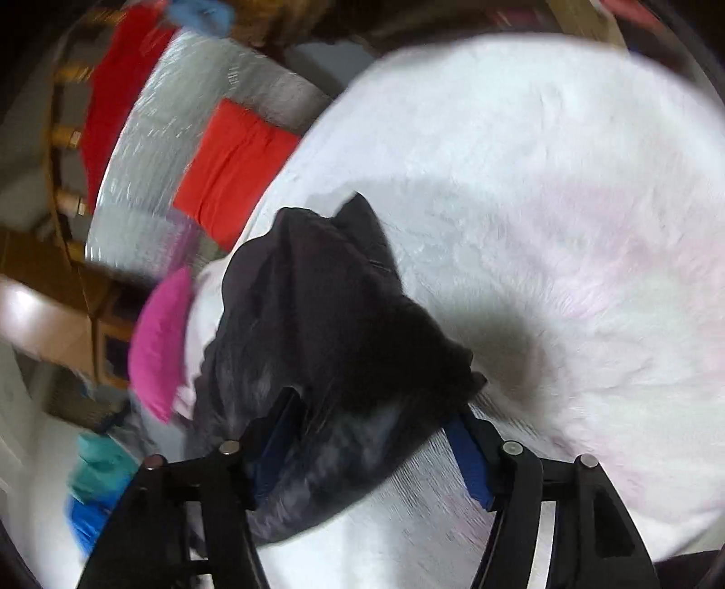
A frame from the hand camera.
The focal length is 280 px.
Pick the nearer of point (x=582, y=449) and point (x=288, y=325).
Point (x=582, y=449), it seems.
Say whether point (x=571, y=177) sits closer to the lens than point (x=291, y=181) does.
yes
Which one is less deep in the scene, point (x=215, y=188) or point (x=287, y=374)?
Point (x=287, y=374).
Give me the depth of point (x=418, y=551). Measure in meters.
That's 0.114 metres.
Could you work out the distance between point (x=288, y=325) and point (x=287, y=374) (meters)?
My estimate is 0.029 metres.
